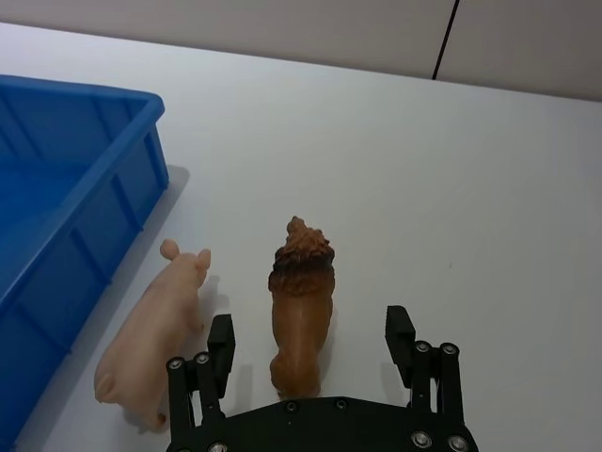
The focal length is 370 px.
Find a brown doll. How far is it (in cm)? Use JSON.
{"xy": [302, 277], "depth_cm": 17.6}
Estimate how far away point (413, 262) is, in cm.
26.3
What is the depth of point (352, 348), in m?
0.22
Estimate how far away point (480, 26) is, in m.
0.40
